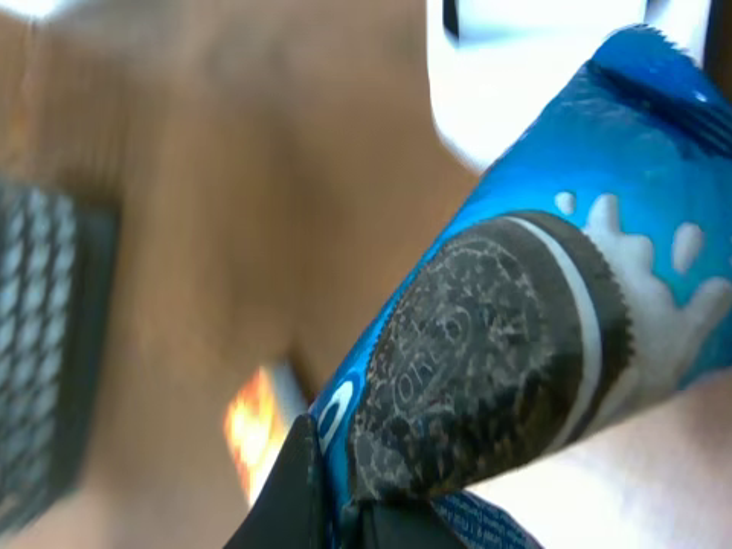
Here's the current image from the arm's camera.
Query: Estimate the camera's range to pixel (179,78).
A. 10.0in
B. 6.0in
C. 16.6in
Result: C
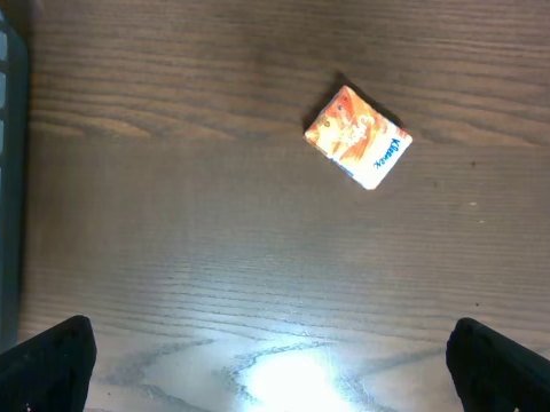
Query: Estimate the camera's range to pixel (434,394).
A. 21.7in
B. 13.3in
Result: B
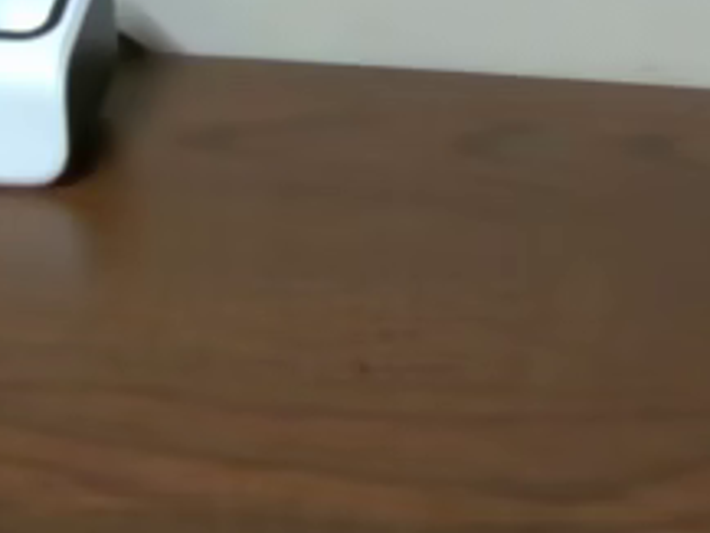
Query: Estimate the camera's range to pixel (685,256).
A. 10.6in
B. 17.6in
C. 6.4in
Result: B
